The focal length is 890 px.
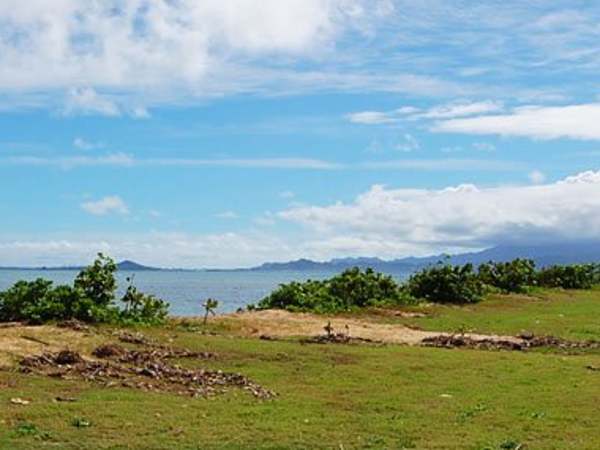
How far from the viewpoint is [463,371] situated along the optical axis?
2382cm

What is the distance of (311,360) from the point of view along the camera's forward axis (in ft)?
83.1

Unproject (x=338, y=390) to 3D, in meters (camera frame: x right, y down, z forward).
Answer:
(0.85, 3.78, 20.50)

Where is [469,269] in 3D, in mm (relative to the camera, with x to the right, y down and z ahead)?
(9787, 2587, 52910)

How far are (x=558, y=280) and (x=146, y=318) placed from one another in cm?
4176

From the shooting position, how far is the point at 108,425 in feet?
50.5

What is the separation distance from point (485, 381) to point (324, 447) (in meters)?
8.57

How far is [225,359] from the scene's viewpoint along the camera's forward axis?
81.8 ft

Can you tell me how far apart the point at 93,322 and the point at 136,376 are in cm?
1005

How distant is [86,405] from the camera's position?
55.9 feet

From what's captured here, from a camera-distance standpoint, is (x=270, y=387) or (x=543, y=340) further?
(x=543, y=340)

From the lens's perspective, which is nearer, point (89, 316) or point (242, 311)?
point (89, 316)

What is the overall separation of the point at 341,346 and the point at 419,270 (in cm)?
2462

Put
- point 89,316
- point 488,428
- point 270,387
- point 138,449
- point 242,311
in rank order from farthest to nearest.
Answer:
point 242,311, point 89,316, point 270,387, point 488,428, point 138,449

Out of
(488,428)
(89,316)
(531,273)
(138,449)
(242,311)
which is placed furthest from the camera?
(531,273)

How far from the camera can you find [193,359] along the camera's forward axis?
24603mm

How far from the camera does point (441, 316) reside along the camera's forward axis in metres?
42.1

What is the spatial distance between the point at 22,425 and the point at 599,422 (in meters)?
10.5

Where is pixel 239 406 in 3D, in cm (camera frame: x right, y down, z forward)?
(-123, 364, 1788)

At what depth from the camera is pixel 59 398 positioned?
17.6 metres

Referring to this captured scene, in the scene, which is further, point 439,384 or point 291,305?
point 291,305

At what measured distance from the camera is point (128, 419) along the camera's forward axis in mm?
15990

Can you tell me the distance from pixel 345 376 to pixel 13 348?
8604mm
